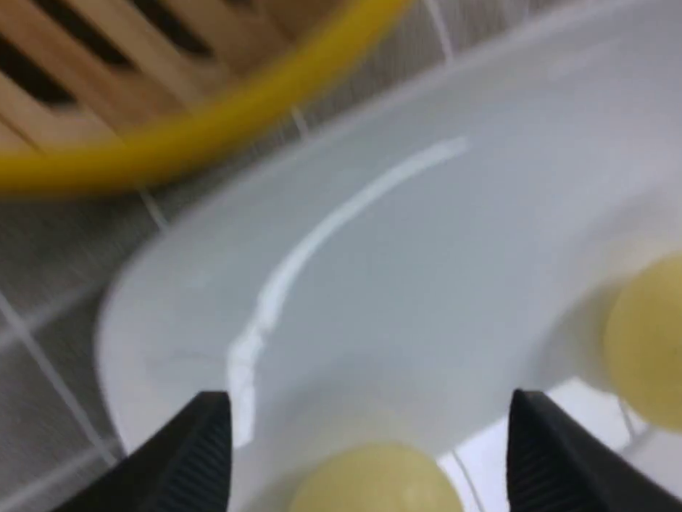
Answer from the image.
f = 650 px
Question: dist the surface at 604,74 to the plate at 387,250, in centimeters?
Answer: roughly 8.5 centimeters

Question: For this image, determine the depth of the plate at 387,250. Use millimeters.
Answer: Depth: 196 millimeters.

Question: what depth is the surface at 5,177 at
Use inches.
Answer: About 4.9 inches.

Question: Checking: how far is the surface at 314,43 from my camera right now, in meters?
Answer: The surface at 314,43 sits about 0.132 meters away.

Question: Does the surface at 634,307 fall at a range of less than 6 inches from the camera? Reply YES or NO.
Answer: NO

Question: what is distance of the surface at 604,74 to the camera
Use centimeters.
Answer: Close to 19.9 centimeters.

